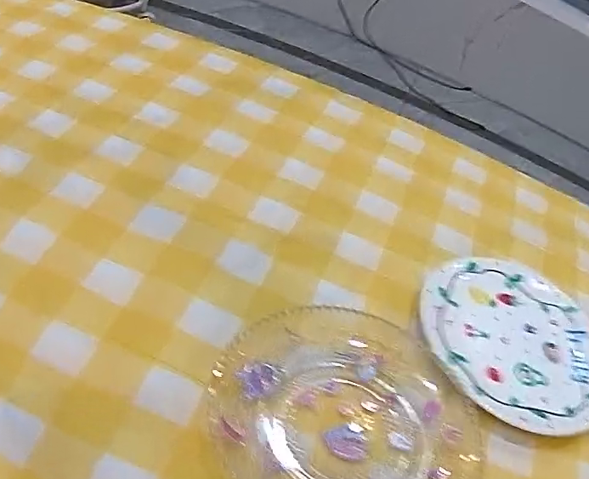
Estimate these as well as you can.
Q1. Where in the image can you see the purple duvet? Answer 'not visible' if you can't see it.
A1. not visible

